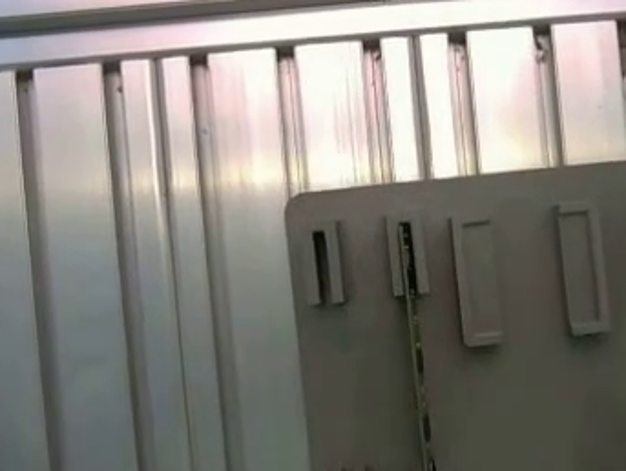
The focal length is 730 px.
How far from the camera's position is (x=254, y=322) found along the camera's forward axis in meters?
0.335

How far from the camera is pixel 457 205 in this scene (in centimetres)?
31.9

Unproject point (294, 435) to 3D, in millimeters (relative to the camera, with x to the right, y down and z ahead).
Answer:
(-8, 91, 330)

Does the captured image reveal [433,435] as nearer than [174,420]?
Yes

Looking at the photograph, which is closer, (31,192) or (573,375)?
(573,375)

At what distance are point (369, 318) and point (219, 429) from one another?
86 millimetres

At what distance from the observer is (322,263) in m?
0.311

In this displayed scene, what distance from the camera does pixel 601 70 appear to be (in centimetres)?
32.3

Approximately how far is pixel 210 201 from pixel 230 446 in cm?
11.2

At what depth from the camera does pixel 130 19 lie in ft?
1.147

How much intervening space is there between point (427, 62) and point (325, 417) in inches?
6.60

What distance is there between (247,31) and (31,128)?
10.9 centimetres

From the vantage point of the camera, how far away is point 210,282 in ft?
1.114

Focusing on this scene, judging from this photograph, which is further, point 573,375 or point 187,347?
point 187,347

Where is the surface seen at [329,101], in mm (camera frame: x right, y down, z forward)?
(8, -62, 336)

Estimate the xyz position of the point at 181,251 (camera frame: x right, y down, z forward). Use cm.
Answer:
(-5.9, 0.7, 34.0)

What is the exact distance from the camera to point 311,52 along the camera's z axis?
0.338m

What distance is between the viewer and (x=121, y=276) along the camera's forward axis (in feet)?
1.125

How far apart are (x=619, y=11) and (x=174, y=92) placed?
20.9cm

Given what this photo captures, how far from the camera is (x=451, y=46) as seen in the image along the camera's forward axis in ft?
1.101

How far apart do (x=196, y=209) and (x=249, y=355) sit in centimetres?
7.1
